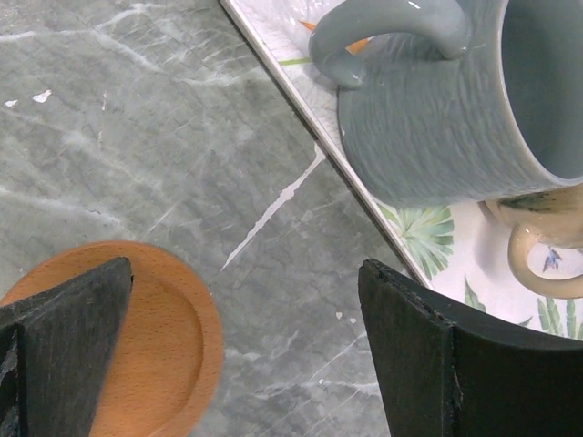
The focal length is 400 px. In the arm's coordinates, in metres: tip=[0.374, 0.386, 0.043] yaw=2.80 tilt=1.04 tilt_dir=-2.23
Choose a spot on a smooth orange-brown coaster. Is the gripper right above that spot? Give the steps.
Smooth orange-brown coaster: pixel (169, 350)
Where the gripper would land: (210, 263)
Offset right in the image ~ -0.021 m
Offset up in the image ~ -0.034 m
Image right, in the arm's axes = (cos(yaw), sin(yaw)) = (cos(2.80), sin(2.80)) = (-0.942, 0.335)
Image up, in the arm's axes = (-sin(yaw), cos(yaw)) = (-0.335, -0.942)
Move = offset right * image right + offset up * image up = -0.021 * (-0.942, 0.335) + (-0.034) * (-0.335, -0.942) = (0.031, 0.025) m
Goal = tip + move = (0.374, 0.386) + (0.031, 0.025) = (0.405, 0.411) m
Distance to move = sqrt(0.031**2 + 0.025**2) = 0.040 m
Lined up (within 0.02 m)? 0.040 >= 0.02, so no
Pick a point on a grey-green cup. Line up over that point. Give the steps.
Grey-green cup: pixel (475, 105)
Where the gripper would land: (210, 263)
Offset right in the image ~ 0.075 m
Offset up in the image ~ 0.062 m
Image right, in the arm's axes = (cos(yaw), sin(yaw)) = (cos(2.80), sin(2.80)) = (-0.942, 0.335)
Image up, in the arm's axes = (-sin(yaw), cos(yaw)) = (-0.335, -0.942)
Move = offset right * image right + offset up * image up = 0.075 * (-0.942, 0.335) + 0.062 * (-0.335, -0.942) = (-0.091, -0.033) m
Goal = tip + move = (0.374, 0.386) + (-0.091, -0.033) = (0.283, 0.353) m
Distance to move = sqrt((-0.091)**2 + (-0.033)**2) = 0.097 m
Lined up before moving (within 0.02 m)? 0.097 >= 0.02, so no
